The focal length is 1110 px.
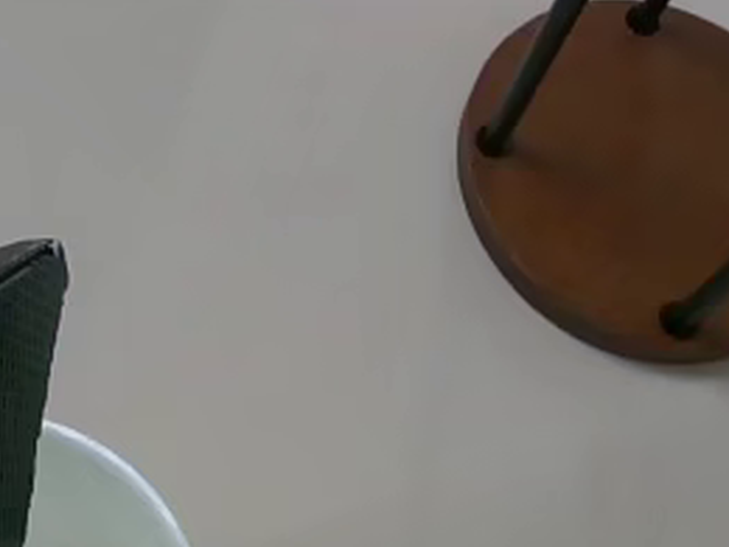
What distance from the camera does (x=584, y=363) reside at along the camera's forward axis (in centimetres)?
26.6

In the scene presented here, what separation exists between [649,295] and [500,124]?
0.179ft

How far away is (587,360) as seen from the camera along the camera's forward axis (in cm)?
26.6

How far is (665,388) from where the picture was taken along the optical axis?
267 millimetres

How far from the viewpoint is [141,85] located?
27.6 cm

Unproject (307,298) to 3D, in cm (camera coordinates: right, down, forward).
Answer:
(-1.4, 0.6, 26.1)

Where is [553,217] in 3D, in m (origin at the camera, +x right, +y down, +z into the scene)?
(0.046, -0.014, 0.273)

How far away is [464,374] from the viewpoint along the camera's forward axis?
0.852 ft

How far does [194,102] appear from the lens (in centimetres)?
27.8

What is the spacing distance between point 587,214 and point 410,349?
57 millimetres

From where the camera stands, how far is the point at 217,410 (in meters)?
0.243

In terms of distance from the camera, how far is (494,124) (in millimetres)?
272

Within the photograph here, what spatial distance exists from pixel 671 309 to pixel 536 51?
69 millimetres

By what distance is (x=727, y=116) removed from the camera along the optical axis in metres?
0.296

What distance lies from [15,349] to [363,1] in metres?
0.229

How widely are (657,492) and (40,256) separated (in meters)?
0.191

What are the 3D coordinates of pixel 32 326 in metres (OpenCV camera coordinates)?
(-0.028, 0.004, 0.094)

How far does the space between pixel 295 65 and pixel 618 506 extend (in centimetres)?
13.5
